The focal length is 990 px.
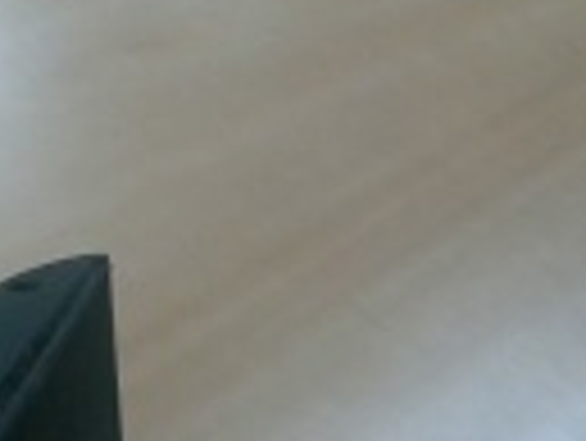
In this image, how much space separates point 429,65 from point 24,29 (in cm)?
13.3

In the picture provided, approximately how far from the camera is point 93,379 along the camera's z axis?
9.0 centimetres

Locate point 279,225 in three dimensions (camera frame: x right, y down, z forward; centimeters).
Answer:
(-0.3, 0.1, 26.3)

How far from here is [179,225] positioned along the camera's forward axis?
0.866 ft

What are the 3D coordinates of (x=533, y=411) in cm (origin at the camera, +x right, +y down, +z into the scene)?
(5.4, 4.3, 21.7)

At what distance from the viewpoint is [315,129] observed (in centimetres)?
29.1

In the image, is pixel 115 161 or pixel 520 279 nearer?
pixel 520 279

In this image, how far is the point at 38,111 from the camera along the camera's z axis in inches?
11.86

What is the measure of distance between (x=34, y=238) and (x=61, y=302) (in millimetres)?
180

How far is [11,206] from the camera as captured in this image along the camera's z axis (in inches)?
10.66

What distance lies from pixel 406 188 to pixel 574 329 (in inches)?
2.48

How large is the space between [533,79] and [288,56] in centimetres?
7.8

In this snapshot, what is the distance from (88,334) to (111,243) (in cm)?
17.2

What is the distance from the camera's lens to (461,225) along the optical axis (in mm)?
260

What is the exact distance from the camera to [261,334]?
236 mm

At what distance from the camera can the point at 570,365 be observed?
225 mm

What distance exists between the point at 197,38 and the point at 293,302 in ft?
0.394

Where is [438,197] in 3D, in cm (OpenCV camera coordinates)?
(4.0, -0.6, 26.8)

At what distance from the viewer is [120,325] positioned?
24.0 cm
